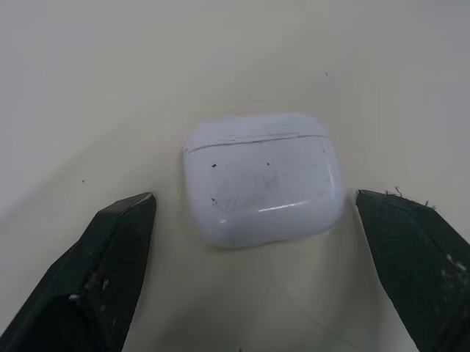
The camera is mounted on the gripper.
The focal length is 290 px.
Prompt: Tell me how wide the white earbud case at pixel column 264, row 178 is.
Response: Probably around 49 mm.

